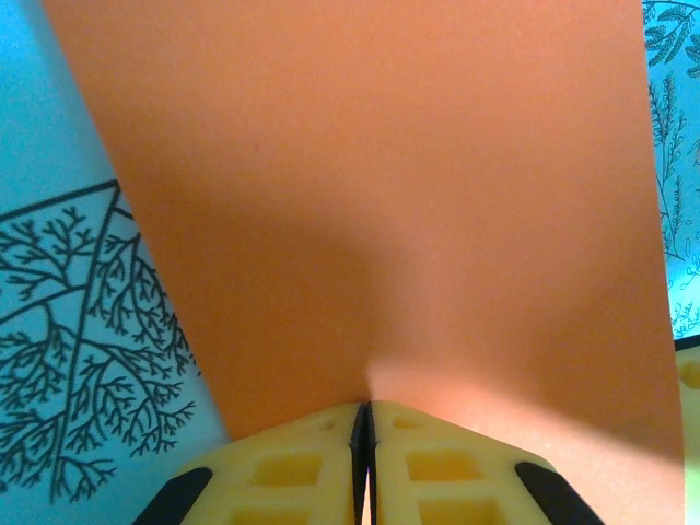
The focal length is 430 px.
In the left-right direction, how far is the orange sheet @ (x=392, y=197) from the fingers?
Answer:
5mm right
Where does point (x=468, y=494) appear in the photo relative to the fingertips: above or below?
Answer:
below
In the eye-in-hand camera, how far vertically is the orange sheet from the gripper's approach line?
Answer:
49mm up
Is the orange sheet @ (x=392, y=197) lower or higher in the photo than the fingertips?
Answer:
higher
